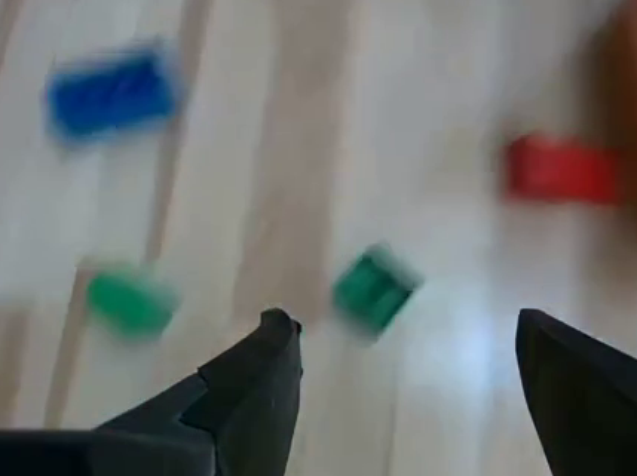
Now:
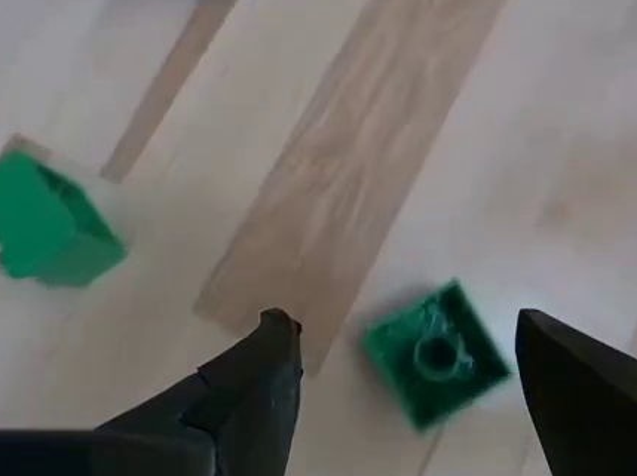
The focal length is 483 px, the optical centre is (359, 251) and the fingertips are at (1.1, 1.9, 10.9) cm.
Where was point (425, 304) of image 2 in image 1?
[364, 262]
